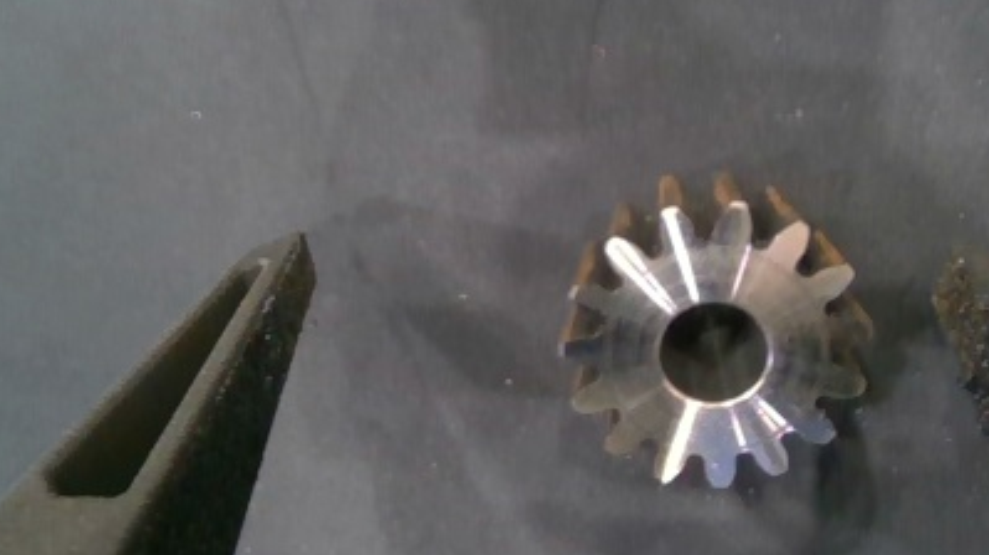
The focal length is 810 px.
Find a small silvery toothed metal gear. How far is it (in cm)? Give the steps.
Location: (717, 328)
Endpoints: (617, 212), (790, 439)
Apparent span = √((790 − 617)² + (439 − 212)²) = 285 px
True span ≈ 4.2 cm
Depth = focal length × true span ÷ apparent span = 810 × 4.2 ÷ 285 = 11.9 cm
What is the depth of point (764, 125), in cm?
12.3
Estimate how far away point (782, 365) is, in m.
0.110
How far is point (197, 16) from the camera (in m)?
0.127
